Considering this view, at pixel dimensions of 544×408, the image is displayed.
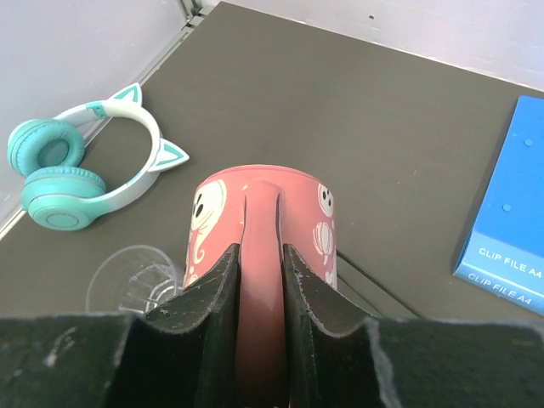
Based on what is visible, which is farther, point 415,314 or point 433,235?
point 433,235

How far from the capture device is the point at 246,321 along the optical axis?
10.7 cm

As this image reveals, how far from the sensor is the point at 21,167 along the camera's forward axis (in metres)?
0.407

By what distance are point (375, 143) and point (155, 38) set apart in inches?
17.28

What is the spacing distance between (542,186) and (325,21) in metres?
0.357

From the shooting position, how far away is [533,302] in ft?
0.965

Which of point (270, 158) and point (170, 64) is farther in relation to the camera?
point (170, 64)

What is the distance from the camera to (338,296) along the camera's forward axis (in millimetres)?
89

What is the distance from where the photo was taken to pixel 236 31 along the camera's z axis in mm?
533

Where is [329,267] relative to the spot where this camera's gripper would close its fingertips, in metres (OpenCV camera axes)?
(0.032, 0.009, 0.013)

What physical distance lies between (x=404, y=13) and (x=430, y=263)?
31.0cm

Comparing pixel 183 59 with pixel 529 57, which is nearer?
pixel 529 57

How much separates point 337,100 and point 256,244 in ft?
1.186

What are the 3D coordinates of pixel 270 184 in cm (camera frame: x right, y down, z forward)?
(-0.1, -1.0, 15.0)

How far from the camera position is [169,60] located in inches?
20.85

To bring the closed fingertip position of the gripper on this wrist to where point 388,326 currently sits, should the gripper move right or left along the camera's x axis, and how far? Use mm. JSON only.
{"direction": "right", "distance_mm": 16}

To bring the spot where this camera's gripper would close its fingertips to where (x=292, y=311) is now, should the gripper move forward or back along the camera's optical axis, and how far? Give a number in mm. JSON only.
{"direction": "back", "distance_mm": 54}

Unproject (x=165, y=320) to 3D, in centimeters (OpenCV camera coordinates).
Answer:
(-2.3, 2.4, 7.0)

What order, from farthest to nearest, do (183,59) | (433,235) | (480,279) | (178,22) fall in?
(178,22) → (183,59) → (433,235) → (480,279)

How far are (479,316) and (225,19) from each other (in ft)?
1.811

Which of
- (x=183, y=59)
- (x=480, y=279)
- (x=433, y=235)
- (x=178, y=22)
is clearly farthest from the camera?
(x=178, y=22)

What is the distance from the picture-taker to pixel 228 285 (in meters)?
0.098

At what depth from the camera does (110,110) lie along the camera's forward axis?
47.5cm

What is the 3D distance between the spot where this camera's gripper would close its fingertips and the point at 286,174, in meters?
0.040

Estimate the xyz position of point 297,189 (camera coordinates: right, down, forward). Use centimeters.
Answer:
(1.3, -0.8, 16.1)

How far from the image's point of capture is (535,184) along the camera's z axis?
33.6 cm

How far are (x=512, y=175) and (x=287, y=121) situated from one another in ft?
0.861
